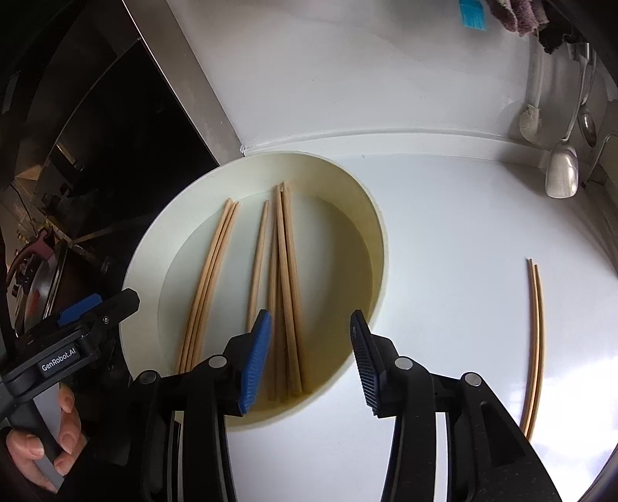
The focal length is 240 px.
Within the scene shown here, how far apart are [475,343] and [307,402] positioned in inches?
6.57

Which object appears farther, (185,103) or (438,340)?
(185,103)

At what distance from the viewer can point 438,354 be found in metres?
0.182

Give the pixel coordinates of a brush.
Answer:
(531, 115)

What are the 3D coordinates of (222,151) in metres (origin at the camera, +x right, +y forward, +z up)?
(-0.127, 0.300, 0.160)

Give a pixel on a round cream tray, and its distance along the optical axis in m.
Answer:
[142, 247], 0.246 m

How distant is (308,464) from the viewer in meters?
0.156

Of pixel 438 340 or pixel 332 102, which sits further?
pixel 332 102

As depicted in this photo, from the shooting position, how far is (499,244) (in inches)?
8.38

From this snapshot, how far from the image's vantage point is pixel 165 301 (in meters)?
0.258

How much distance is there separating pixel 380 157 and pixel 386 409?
342mm

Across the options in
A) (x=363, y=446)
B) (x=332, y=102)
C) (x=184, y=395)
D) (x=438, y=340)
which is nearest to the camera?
(x=184, y=395)

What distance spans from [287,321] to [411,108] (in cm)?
31.7

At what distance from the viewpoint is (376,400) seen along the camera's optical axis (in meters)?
0.067

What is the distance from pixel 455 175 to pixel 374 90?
6.43 inches

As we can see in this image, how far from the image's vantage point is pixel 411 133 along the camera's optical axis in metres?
0.286

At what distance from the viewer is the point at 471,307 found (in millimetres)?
193

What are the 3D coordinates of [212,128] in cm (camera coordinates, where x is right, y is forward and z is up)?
(-13.6, 27.3, 18.6)

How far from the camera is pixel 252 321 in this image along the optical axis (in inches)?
8.53
